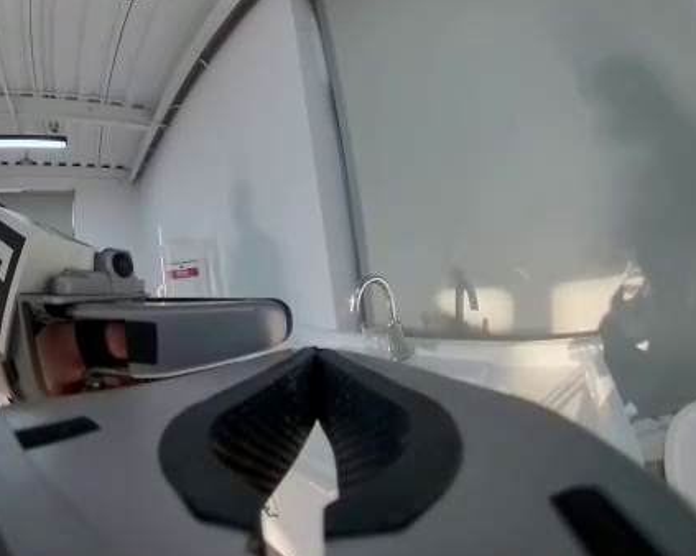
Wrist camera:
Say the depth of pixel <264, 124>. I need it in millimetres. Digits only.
923
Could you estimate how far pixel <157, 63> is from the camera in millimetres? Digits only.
1119
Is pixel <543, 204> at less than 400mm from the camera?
No.
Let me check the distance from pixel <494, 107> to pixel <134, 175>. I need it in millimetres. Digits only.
4056
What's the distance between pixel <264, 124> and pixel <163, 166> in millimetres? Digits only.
1735
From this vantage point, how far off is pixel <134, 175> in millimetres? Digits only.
2573
